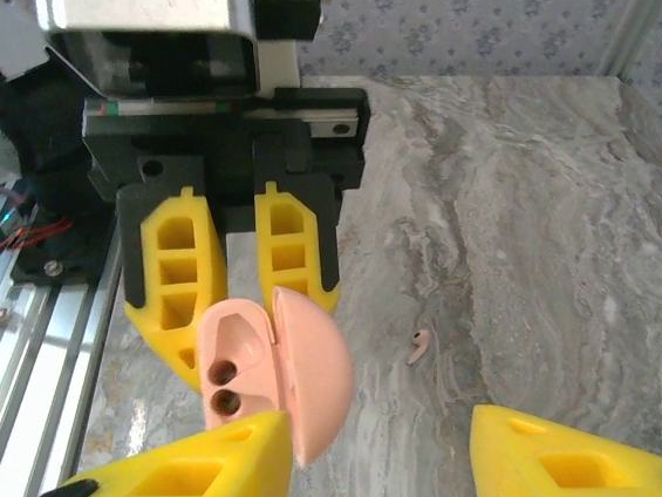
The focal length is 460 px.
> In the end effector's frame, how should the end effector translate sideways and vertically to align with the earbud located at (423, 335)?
right: 4.0 cm; down: 15.7 cm
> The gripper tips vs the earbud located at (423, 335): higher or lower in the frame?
lower
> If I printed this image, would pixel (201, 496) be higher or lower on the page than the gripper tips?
lower
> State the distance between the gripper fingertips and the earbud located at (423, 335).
30.5 cm
